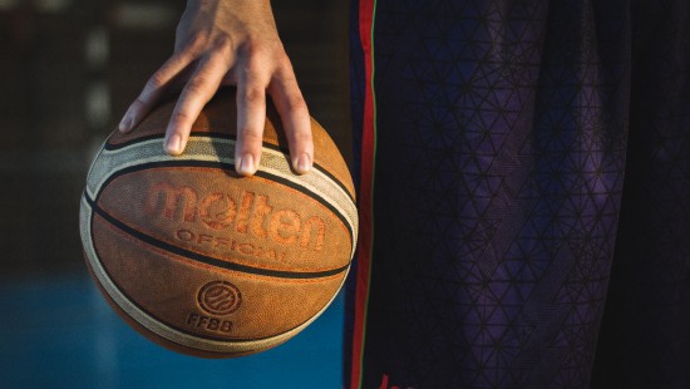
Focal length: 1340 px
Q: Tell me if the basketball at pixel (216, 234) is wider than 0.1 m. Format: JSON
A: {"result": true}
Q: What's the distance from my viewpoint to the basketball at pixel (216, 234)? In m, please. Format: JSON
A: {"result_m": 1.160}
